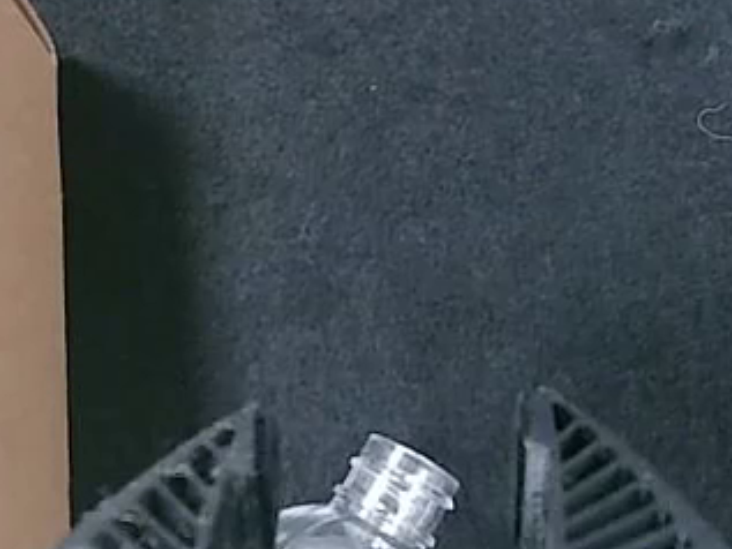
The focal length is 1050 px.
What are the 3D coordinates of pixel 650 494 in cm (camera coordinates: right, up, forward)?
(3.0, -2.4, 11.3)

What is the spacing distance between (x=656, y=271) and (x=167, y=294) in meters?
0.101

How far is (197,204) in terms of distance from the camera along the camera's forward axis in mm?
228

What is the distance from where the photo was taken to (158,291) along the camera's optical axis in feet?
0.731

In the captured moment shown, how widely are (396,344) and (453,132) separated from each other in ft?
0.159

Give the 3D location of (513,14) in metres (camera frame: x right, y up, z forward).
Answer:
(0.032, 0.057, 0.234)

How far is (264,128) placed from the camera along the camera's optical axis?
0.231 metres

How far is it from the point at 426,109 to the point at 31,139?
8.3 centimetres

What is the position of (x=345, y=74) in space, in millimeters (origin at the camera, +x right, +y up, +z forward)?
(-5, 44, 233)

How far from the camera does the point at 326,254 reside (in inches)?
8.65

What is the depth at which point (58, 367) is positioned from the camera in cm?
21.4

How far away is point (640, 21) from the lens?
0.756 feet

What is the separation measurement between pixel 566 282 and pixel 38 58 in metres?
0.123

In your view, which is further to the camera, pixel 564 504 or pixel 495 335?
pixel 495 335

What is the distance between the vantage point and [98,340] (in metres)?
0.222

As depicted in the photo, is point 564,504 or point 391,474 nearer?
point 564,504

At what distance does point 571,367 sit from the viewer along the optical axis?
207 millimetres

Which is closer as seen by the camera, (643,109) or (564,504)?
(564,504)

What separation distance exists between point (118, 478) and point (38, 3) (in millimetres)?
114

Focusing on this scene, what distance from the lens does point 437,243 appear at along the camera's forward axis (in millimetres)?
218

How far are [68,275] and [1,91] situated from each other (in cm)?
4.3
